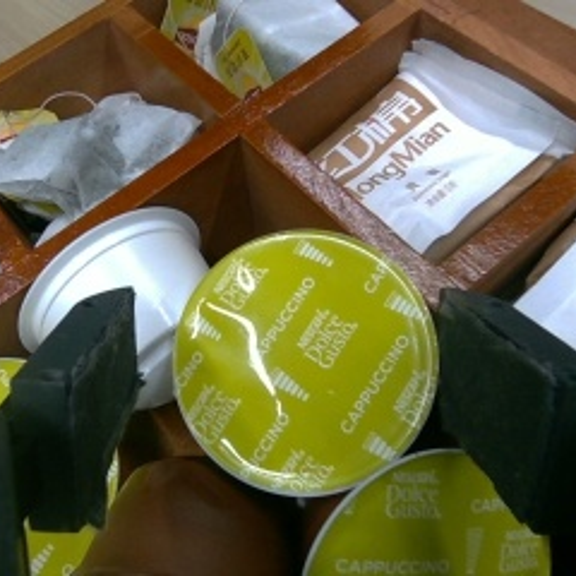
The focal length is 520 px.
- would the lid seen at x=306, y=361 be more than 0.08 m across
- Nope
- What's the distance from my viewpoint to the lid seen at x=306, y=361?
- I'd say 10.3 cm.
